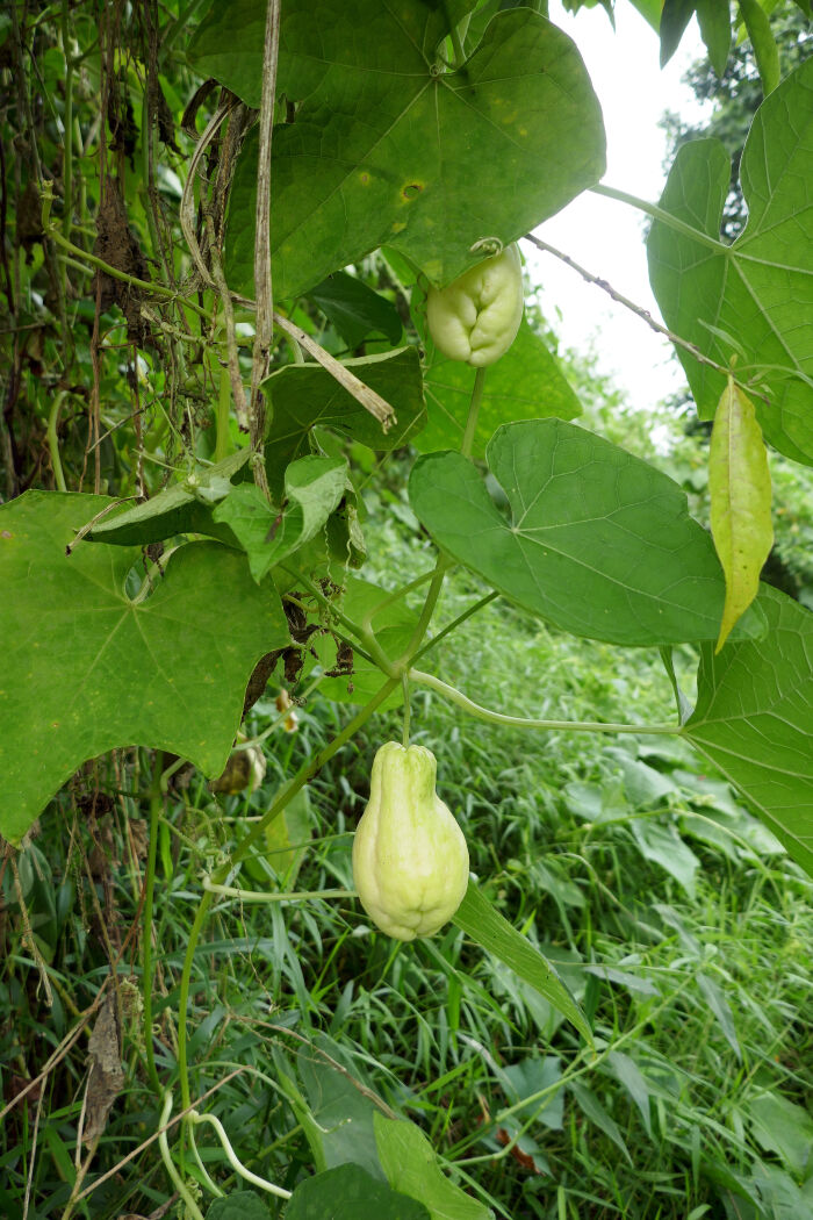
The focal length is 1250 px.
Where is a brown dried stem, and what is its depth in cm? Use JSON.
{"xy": [631, 307], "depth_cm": 75.0}
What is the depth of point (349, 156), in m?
0.754
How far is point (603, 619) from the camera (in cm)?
66.0
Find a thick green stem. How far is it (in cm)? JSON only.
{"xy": [524, 722], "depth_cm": 80.6}
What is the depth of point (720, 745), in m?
0.897
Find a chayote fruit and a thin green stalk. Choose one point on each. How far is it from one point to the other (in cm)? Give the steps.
Chayote fruit: at (409, 847), depth ≈ 71.2 cm
Thin green stalk: at (244, 851), depth ≈ 89.0 cm
Gap across the image ≈ 12.2 cm
Depth gap = 89.0 - 71.2 = 17.8 cm
Straight-line distance = √(gap across the image² + depth gap²) = √(12.2² + 17.8²) = 21.6 cm
